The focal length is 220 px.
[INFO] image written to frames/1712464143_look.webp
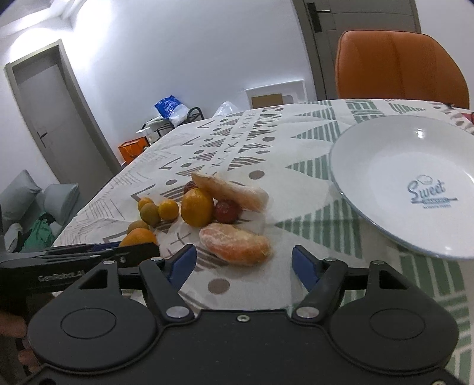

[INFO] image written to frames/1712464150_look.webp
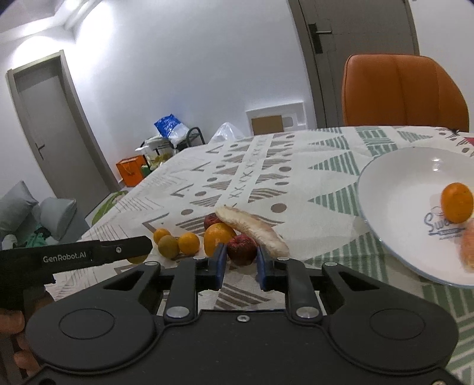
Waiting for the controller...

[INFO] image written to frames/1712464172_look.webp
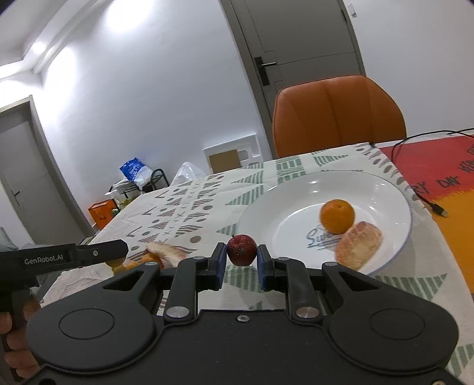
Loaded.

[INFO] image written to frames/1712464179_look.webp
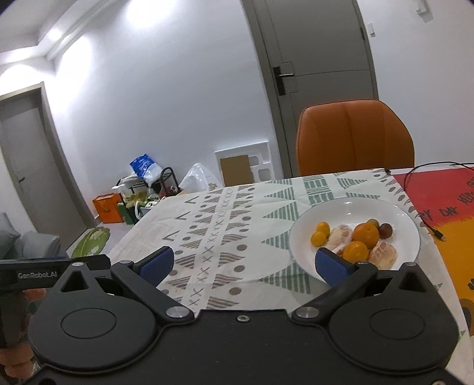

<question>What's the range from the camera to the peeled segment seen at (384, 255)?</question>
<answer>25.7 cm</answer>
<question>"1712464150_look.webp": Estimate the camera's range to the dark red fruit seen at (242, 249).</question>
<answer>12.7 cm</answer>
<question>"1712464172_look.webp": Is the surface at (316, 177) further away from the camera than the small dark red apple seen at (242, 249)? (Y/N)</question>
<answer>Y</answer>
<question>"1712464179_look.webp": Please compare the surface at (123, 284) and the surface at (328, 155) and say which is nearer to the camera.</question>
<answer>the surface at (123, 284)</answer>
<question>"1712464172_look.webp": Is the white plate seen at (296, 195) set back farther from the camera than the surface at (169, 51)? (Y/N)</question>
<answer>N</answer>
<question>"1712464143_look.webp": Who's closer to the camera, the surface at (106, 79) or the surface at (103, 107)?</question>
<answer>the surface at (106, 79)</answer>
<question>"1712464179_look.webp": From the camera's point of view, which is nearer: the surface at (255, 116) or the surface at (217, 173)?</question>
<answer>the surface at (255, 116)</answer>
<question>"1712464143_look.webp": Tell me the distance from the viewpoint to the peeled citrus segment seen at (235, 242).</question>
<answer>16.9 cm</answer>
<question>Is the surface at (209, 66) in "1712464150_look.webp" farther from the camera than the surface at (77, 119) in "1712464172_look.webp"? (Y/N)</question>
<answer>N</answer>
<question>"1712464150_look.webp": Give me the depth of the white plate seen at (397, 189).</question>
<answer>21.0 cm</answer>
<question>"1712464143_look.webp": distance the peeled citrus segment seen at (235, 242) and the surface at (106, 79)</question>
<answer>266.7 cm</answer>
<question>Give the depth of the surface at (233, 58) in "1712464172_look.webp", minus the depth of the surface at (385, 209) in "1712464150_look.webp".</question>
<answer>122.5 cm</answer>
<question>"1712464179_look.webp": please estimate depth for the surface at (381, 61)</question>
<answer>112.7 cm</answer>
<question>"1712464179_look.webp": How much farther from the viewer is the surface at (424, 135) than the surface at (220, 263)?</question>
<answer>52.2 cm</answer>
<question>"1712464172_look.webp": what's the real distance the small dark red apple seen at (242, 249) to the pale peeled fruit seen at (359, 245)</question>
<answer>14.3 cm</answer>
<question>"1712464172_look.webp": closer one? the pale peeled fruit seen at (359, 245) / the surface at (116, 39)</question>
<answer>the pale peeled fruit seen at (359, 245)</answer>
